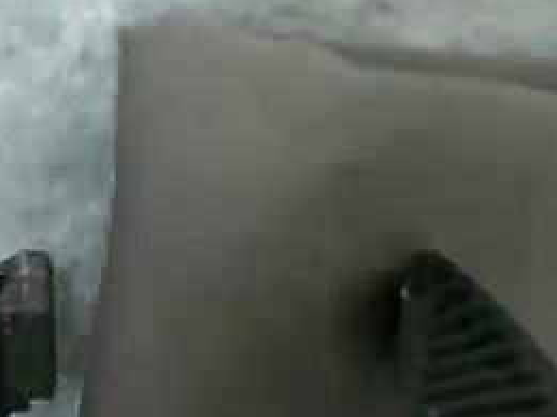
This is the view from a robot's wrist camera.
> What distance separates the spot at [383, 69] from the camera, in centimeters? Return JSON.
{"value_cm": 13}
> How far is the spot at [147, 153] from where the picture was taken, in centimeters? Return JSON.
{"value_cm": 12}
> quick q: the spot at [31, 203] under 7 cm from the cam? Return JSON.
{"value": false}
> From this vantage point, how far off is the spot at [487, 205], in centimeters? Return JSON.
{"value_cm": 13}
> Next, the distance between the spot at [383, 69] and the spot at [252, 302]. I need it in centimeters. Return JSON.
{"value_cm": 3}
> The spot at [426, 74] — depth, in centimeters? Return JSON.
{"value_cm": 13}
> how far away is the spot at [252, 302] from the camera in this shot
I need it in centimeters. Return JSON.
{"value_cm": 13}
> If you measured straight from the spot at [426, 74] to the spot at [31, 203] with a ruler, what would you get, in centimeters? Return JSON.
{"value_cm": 5}
